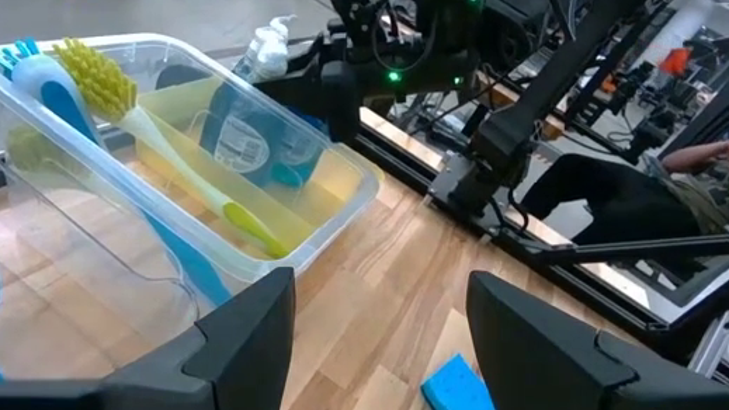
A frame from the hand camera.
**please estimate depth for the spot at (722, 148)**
6.8 ft

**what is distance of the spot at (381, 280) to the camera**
1.7 ft

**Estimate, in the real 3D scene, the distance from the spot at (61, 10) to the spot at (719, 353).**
10.1 ft

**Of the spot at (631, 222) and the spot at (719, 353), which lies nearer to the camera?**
The spot at (719, 353)

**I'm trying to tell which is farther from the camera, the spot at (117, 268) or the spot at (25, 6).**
The spot at (25, 6)

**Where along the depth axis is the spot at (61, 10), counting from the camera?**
8.0 ft

